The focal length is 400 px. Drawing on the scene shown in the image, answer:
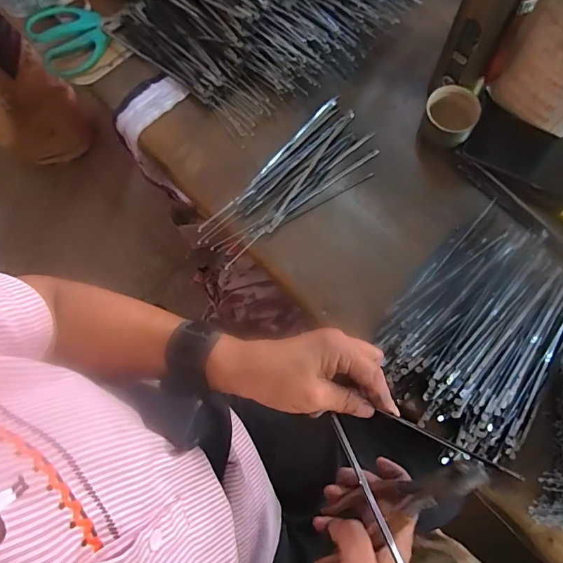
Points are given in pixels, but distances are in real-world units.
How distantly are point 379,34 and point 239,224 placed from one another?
0.324 meters

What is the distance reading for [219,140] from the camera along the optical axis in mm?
536

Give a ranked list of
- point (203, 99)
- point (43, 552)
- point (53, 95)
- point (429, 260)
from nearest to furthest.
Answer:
point (43, 552) → point (429, 260) → point (203, 99) → point (53, 95)

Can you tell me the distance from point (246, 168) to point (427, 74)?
279 millimetres

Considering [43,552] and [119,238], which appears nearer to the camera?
[43,552]

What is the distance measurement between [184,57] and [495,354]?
1.723ft

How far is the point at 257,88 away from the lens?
54.1 cm

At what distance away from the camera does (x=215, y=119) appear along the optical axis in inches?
21.43

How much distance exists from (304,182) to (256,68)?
0.519 feet

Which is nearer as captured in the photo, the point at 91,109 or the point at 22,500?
the point at 22,500

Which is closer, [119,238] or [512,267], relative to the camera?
[512,267]

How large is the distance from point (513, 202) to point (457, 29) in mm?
205

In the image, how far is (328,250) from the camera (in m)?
0.494

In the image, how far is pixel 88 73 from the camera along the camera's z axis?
58.9 cm

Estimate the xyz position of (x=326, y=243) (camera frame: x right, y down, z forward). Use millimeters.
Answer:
(58, -46, 496)

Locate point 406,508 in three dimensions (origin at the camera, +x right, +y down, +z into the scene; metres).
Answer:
(0.097, 0.175, 0.295)

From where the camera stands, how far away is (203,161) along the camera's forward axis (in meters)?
0.525

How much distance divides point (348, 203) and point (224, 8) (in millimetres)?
277

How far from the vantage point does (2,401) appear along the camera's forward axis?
223 millimetres

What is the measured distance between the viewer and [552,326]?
40.0 cm

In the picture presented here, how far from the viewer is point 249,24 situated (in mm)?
499

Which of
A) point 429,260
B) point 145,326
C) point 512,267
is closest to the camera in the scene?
point 145,326

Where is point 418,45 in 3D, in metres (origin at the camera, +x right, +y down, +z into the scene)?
(0.192, -0.325, 0.561)
